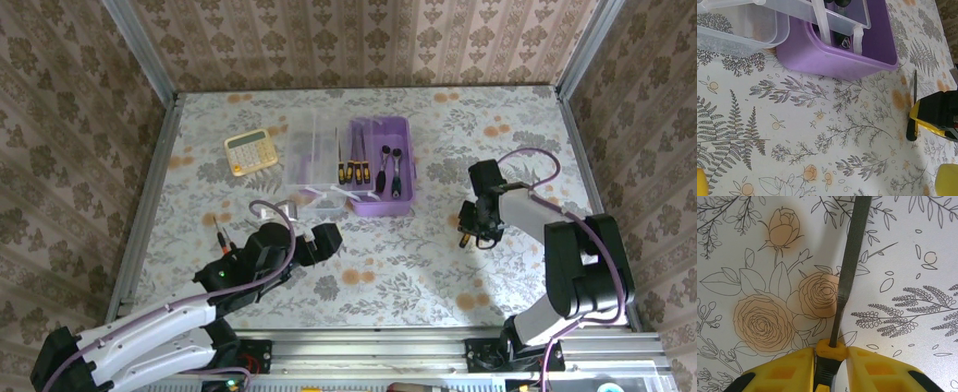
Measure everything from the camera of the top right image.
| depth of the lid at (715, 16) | 22.6 centimeters |
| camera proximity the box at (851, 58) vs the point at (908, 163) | the box at (851, 58) |
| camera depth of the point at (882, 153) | 34.9 centimeters |
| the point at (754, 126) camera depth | 22.5 centimeters |
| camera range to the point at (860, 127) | 33.2 centimeters |
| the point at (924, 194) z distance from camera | 39.6 centimeters |
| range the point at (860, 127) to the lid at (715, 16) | 22.9 centimeters |
